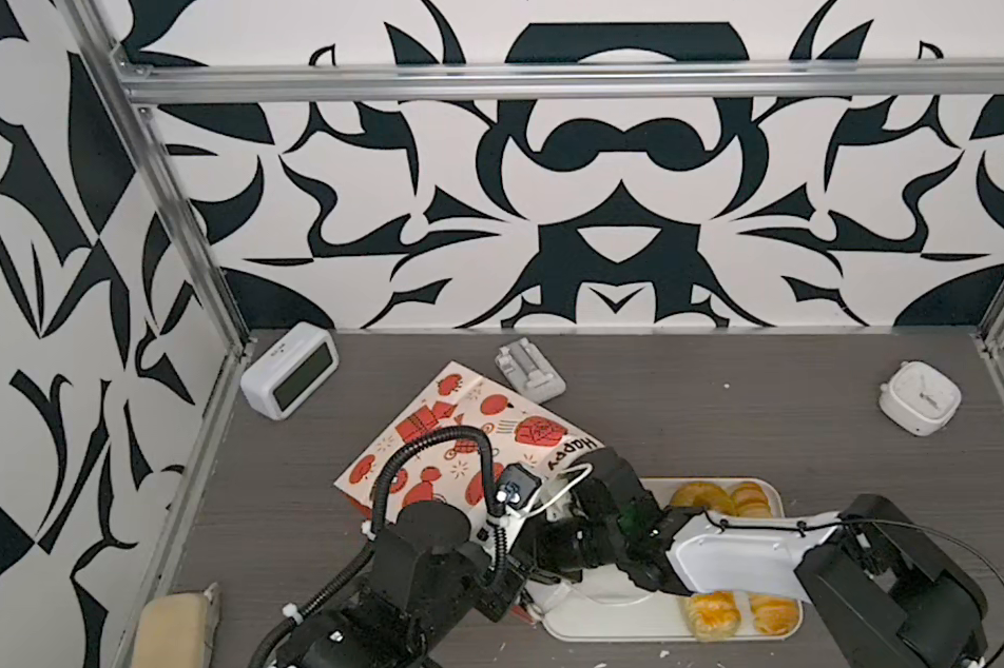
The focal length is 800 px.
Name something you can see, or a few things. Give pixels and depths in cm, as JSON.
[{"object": "white round timer", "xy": [924, 399], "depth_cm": 110.9}, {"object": "white digital clock", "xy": [283, 380], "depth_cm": 107.9}, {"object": "small grey white device", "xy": [522, 362], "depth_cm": 116.9}]
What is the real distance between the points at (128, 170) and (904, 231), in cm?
105.1
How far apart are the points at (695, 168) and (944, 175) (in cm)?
33.4
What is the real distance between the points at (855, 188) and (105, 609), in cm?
109.2
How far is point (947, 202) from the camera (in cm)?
110.5
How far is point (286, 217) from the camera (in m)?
1.11
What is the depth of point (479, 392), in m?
0.95
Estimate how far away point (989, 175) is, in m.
1.08
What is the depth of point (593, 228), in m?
1.14
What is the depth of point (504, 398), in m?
0.94
